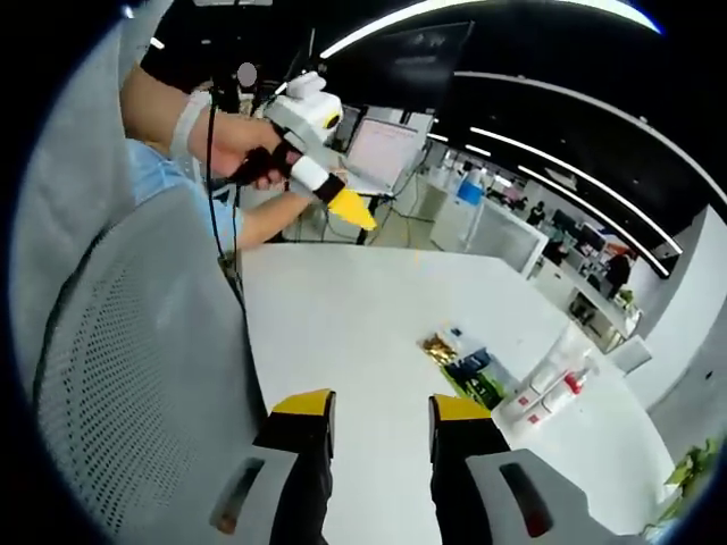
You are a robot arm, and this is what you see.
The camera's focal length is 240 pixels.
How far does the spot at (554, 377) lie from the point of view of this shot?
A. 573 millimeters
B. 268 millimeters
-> B
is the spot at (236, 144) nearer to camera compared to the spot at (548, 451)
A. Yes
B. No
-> A
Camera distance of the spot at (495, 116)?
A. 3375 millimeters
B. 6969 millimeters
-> A
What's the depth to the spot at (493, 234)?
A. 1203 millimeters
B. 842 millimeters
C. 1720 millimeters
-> A
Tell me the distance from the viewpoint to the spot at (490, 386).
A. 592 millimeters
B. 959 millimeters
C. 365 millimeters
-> C
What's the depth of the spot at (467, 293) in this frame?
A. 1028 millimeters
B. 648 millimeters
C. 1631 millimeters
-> B
